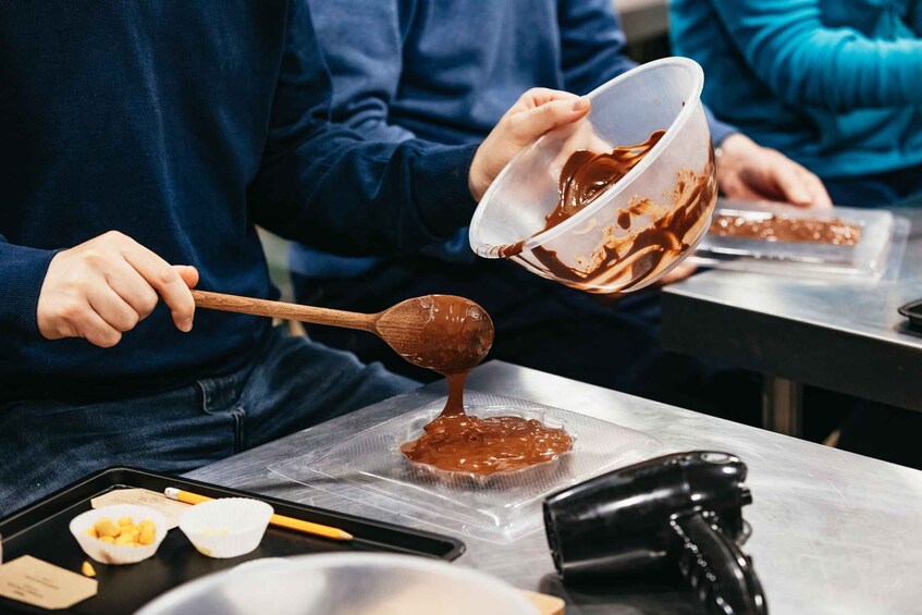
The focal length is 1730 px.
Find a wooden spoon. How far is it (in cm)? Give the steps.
Position in the image: (396, 326)
Edge pixels: (194, 297), (492, 341)
Apparent size = √((492 - 194)² + (341 - 297)²) = 301 px
Real size ≈ 23.2 cm
Depth = focal length × real size / apparent size = 1730 × 23.2 / 301 = 133.3 cm
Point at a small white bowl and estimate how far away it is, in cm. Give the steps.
Position in the image: (118, 550)
Edge pixels: (74, 536), (166, 531)
Apparent size = √((166 - 74)² + (536 - 531)²) = 92 px
Real size ≈ 6.0 cm
Depth = focal length × real size / apparent size = 1730 × 6.0 / 92 = 112.8 cm
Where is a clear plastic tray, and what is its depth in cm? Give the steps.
Position in the image: (462, 489)
Edge pixels: (275, 472), (661, 450)
Apparent size = √((661 - 275)² + (472 - 450)²) = 387 px
Real size ≈ 27.9 cm
Depth = focal length × real size / apparent size = 1730 × 27.9 / 387 = 124.7 cm
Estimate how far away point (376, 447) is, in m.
1.303
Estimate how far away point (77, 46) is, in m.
1.400
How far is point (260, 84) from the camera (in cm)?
156.7
